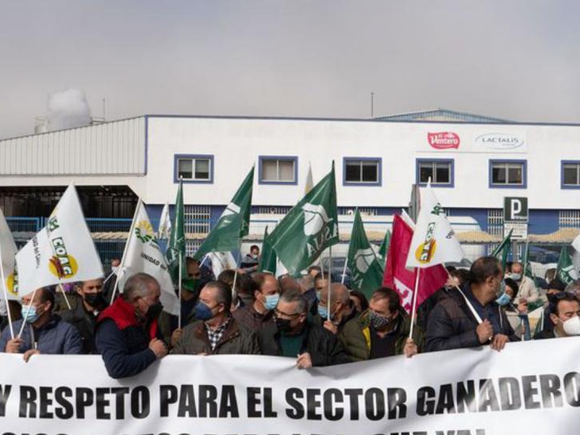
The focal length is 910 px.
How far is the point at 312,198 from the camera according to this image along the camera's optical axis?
8327 mm

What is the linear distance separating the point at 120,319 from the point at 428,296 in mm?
2975

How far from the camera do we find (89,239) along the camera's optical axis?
6.84 m

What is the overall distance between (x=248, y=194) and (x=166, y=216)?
407 cm

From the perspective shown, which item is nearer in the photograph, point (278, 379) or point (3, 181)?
point (278, 379)

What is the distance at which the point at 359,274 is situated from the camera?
38.5 feet

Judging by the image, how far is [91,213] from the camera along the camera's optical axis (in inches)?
1700

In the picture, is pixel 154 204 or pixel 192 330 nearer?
pixel 192 330

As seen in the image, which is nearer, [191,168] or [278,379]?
[278,379]

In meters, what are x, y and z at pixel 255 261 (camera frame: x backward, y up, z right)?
(-19.31, -0.93, -0.73)

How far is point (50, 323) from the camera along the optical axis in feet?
20.8

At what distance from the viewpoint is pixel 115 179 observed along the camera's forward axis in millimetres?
35690

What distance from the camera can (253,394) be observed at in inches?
241

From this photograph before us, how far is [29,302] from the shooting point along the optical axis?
20.4 ft

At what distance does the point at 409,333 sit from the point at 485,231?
18.3m

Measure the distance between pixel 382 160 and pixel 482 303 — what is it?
30486 millimetres

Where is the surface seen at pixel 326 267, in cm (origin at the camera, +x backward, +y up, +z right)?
(-1967, -107, 78)

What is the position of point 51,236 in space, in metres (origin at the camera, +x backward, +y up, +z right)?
(-6.65, -0.14, -1.76)

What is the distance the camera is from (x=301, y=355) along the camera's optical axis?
6053mm

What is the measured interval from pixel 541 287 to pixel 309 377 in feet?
53.3

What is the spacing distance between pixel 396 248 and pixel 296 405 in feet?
9.12
